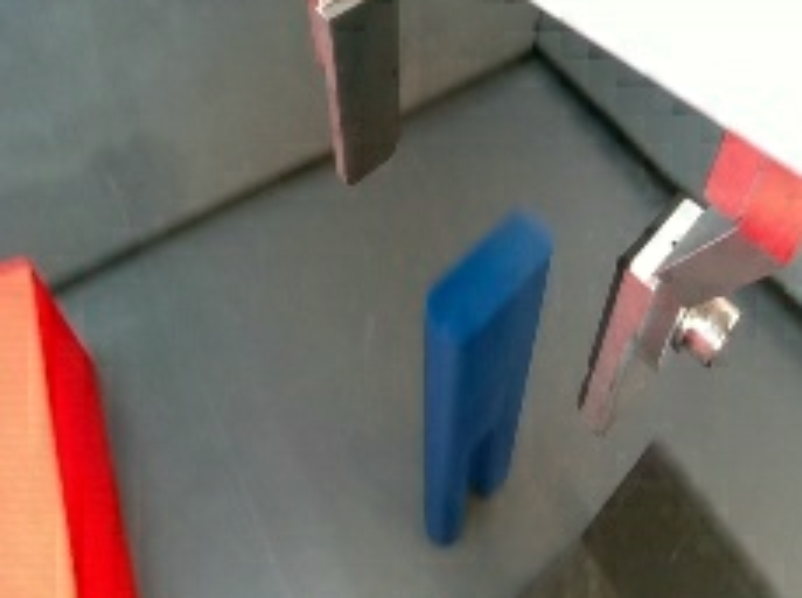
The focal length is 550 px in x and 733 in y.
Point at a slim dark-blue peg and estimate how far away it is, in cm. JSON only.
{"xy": [481, 375], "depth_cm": 15.3}
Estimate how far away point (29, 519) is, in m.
0.162
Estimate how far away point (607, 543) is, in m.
0.202
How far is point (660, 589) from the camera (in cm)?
19.1
